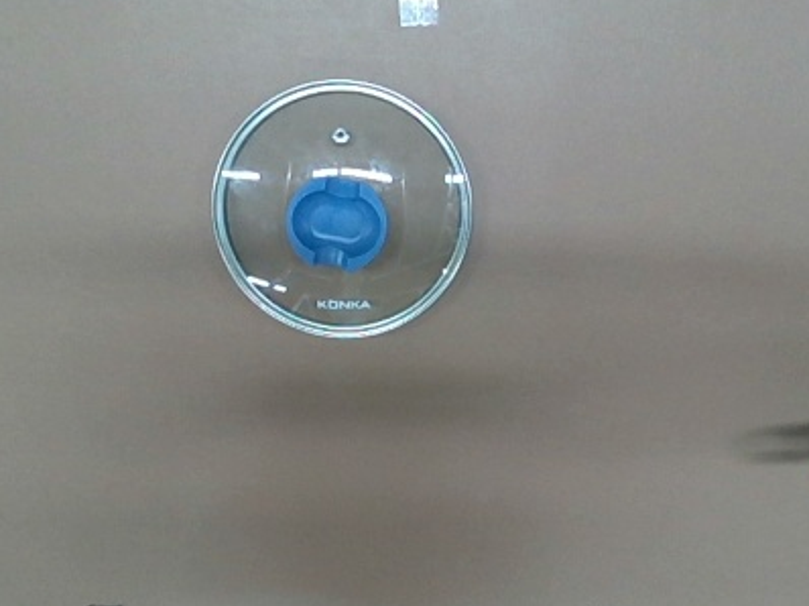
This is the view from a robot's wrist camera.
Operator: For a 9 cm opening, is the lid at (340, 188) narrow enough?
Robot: No
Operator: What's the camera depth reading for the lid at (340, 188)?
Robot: 46.4 cm
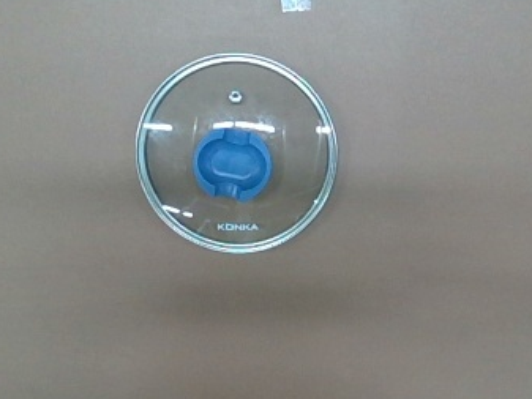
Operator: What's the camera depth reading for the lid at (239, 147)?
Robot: 46.6 cm
